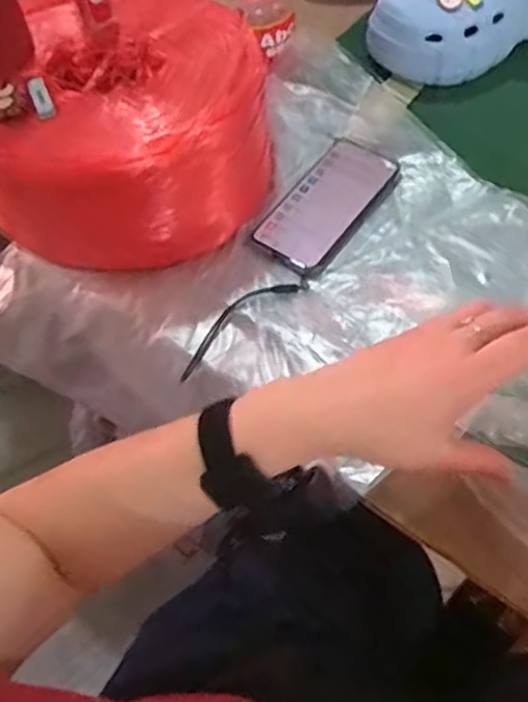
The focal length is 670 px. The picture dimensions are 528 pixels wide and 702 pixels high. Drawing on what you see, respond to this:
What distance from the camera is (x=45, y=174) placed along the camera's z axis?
1.855 ft

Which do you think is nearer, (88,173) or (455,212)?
(88,173)

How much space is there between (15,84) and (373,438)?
1.462ft

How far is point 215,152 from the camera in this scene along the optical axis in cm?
56.8

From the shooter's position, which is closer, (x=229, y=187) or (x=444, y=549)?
(x=444, y=549)

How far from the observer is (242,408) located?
39.4 centimetres

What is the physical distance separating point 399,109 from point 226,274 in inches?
10.32

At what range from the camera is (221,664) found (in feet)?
1.739

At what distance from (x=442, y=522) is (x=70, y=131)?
1.406 ft

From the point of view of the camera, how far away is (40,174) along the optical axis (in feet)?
1.862

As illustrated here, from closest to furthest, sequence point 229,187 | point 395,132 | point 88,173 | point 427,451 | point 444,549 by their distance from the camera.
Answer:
point 427,451 < point 444,549 < point 88,173 < point 229,187 < point 395,132

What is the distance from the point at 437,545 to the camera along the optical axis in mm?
482

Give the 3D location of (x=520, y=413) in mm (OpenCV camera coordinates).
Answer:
(166, 41, 428)

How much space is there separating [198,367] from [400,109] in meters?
0.347

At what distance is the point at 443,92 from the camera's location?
2.447 ft

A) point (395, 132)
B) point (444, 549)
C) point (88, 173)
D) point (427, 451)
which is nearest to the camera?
point (427, 451)

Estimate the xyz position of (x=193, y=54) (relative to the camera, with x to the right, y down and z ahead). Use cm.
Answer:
(-6.2, -26.1, 60.3)

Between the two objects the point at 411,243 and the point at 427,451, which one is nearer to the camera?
the point at 427,451

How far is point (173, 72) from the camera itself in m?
0.596

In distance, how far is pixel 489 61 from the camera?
2.482 ft

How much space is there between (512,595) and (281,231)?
37.6cm

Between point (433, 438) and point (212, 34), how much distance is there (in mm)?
436

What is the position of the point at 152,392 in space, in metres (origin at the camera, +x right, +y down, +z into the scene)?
(-0.110, 0.041, 0.668)
